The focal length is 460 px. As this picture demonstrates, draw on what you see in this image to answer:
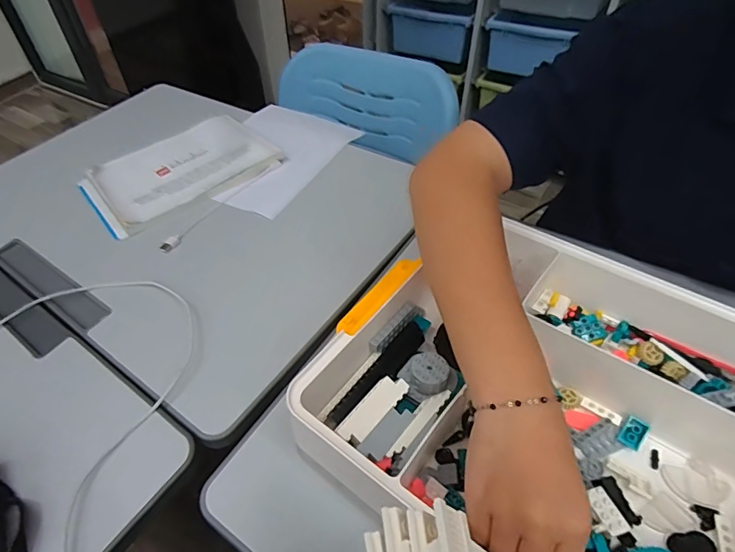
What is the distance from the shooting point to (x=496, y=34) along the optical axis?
1.407 m

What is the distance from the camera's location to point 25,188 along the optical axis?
0.781 meters

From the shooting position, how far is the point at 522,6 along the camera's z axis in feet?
4.384

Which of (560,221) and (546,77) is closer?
(546,77)

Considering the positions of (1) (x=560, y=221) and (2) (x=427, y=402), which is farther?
(1) (x=560, y=221)

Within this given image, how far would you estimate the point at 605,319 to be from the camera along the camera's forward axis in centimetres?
47.3

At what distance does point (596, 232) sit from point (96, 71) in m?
2.224

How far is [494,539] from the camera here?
29.6 centimetres

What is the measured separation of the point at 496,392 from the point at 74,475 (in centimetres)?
36.3

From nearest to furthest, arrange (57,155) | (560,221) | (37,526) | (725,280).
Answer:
(37,526) < (725,280) < (560,221) < (57,155)

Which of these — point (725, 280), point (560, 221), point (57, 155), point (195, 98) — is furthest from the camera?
point (195, 98)

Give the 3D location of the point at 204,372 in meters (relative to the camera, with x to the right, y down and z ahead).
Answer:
(-0.172, 0.101, 0.457)

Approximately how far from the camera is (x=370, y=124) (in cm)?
90.2

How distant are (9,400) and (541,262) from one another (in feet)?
1.828

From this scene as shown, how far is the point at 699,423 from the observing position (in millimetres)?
404

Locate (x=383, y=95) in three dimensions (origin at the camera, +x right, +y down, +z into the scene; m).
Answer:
(0.024, -0.342, 0.880)

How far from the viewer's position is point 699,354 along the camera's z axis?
43.7 centimetres

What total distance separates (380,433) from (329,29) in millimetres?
2488

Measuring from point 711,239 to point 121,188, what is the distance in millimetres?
713

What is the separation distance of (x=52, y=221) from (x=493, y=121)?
2.845ft

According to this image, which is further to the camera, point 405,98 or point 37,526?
point 405,98

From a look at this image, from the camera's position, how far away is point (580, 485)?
29.1cm

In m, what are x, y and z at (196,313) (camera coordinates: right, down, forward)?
(-0.196, 0.043, 0.496)
